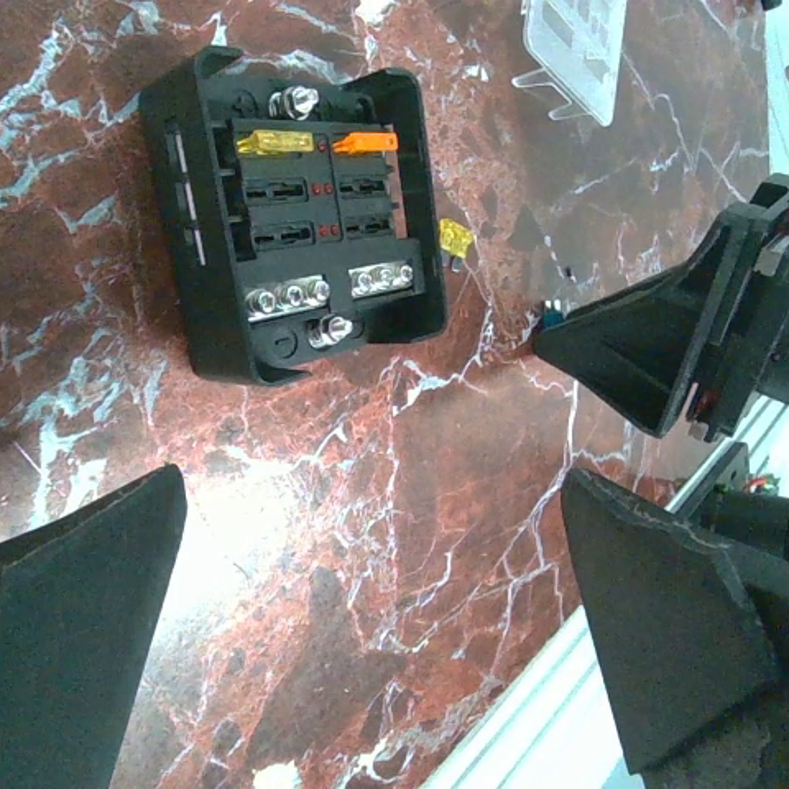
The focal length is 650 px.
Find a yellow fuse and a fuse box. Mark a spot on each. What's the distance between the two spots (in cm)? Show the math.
Yellow fuse: at (262, 143), depth: about 16.9 cm
Fuse box: at (295, 181), depth: about 18.6 cm
Gap across the image: about 0.8 cm
Depth gap = 18.6 - 16.9 = 1.7 cm
Distance = sqrt(gap across the image^2 + depth gap^2) = sqrt(0.8^2 + 1.7^2) = 1.9 cm
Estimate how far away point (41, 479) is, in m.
0.17
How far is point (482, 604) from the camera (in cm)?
31.0
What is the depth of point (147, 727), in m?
0.19
